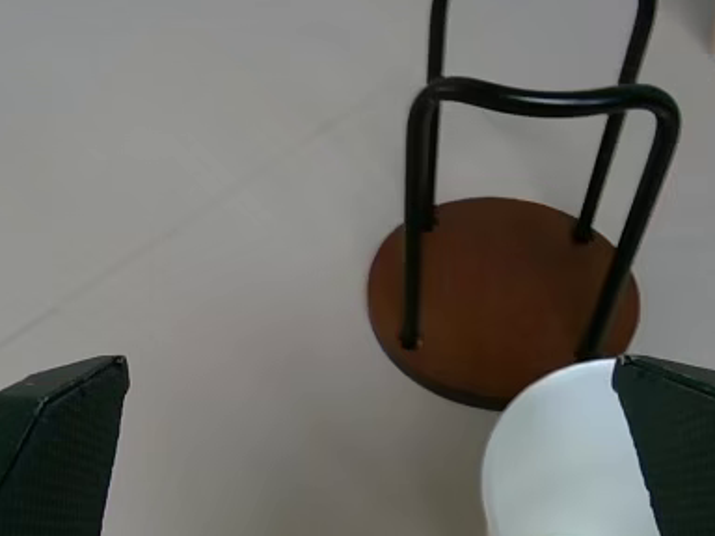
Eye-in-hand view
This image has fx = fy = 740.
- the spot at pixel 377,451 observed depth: 26.5 cm
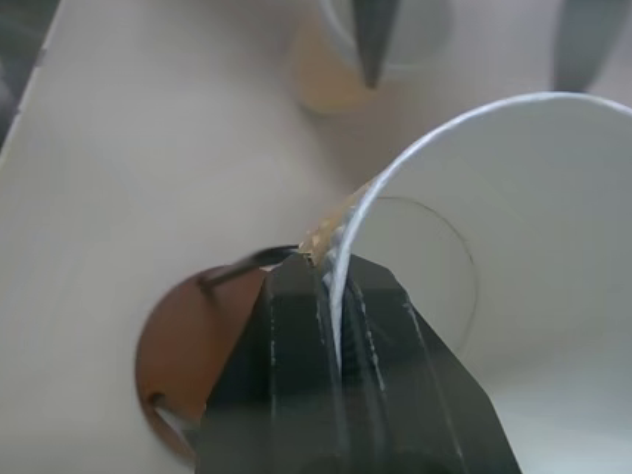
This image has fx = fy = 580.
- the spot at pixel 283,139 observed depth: 34.0 cm
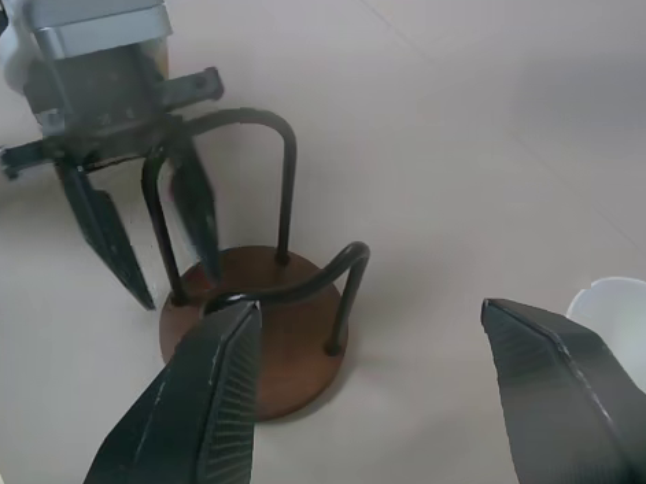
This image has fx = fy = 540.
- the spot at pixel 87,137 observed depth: 19.1 cm
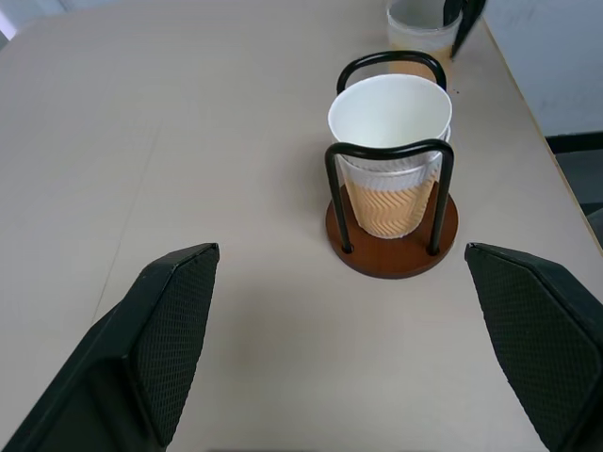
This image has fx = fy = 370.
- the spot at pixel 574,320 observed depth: 6.3 cm
